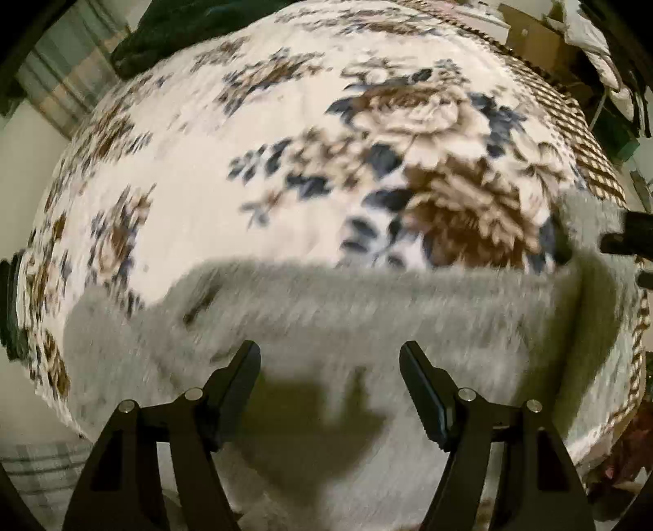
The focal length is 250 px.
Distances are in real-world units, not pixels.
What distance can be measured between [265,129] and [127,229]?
0.765 feet

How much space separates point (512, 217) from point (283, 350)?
0.784ft

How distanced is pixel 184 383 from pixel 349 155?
26.9cm

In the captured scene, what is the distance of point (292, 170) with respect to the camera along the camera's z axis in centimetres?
23.8

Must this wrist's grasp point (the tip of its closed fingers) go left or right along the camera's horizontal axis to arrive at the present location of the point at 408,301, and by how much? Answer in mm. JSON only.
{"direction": "right", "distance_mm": 58}

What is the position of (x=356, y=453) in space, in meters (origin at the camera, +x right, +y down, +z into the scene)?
(0.023, 0.133, 0.154)

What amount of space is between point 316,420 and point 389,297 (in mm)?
106

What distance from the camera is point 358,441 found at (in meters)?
0.156

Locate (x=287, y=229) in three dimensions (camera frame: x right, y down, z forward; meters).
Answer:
(-0.035, -0.042, 0.219)

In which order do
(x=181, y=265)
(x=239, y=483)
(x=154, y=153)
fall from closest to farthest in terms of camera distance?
(x=239, y=483), (x=181, y=265), (x=154, y=153)

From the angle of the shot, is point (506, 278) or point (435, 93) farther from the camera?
point (435, 93)

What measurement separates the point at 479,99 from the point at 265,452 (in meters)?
0.470

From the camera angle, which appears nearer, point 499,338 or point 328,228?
point 499,338

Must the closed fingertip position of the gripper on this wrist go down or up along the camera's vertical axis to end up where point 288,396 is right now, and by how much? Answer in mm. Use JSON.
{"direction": "down", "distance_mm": 55}

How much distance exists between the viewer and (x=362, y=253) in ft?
0.664

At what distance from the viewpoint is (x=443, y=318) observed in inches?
6.34

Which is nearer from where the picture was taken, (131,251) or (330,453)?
(330,453)

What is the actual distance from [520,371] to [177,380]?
29.2 cm

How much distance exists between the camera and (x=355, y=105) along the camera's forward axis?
25.7 cm

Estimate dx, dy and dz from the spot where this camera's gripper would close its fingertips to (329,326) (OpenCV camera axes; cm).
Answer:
(0.2, 0.0, 4.2)

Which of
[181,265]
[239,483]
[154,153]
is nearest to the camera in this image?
[239,483]

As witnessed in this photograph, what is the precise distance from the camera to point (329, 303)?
18.1cm

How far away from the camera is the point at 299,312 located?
0.588ft

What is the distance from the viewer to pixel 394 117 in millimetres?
241

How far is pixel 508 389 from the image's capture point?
14.6 cm

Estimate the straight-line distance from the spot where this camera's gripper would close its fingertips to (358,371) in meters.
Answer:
0.054

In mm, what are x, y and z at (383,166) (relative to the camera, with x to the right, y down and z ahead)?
(55, -107, 223)
